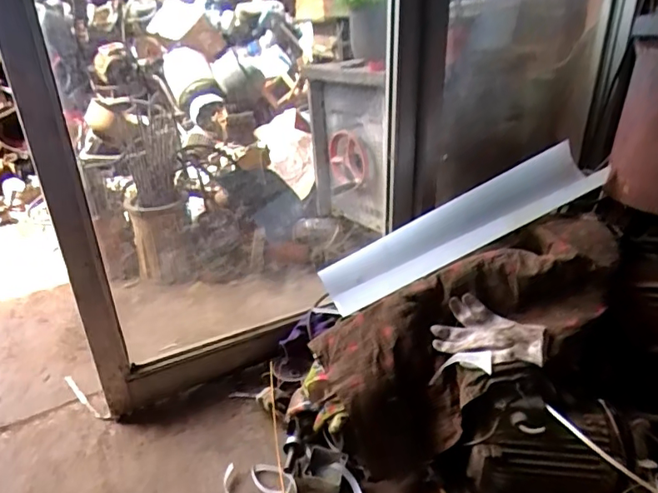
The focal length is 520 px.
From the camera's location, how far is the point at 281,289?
156.8 cm

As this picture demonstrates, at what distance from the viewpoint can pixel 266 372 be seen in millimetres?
1217

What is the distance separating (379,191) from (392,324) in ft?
2.10

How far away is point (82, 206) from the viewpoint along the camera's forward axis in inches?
35.66

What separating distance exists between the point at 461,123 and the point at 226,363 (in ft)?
2.60

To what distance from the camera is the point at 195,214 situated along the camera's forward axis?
182.1cm

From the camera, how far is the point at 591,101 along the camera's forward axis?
4.820 feet

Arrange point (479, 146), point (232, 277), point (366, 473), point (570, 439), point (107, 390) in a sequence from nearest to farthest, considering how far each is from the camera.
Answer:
point (570, 439)
point (366, 473)
point (107, 390)
point (479, 146)
point (232, 277)

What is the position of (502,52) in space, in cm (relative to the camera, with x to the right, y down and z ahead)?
(45.2, -50.4, 136.2)

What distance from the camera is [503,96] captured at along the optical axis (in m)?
1.38

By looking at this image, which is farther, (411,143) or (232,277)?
(232,277)

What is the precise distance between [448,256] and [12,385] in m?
1.06

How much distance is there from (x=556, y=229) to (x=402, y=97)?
417 millimetres

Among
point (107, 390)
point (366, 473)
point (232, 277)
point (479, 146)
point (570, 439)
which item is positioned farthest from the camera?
point (232, 277)

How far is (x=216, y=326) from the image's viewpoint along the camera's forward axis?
1.40 metres

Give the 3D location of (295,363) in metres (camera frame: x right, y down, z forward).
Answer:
(-0.078, 0.270, 1.207)

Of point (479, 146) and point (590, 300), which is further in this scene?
point (479, 146)

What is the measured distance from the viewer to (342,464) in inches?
38.49

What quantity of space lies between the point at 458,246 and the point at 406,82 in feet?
1.19

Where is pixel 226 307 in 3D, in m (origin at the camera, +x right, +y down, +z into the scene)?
(-0.284, 0.169, 1.447)

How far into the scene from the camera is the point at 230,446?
41.90 inches

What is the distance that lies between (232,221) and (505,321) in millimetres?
560

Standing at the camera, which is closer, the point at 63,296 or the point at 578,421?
the point at 578,421
